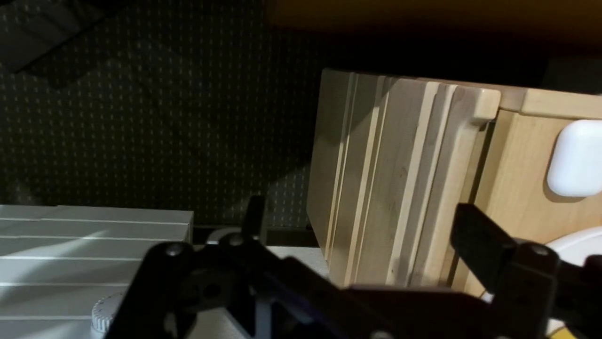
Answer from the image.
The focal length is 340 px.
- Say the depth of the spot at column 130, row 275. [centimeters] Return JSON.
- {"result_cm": 61.5}
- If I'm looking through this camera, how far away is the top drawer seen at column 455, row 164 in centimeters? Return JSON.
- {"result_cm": 31.3}
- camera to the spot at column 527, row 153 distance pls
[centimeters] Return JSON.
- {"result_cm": 27.4}
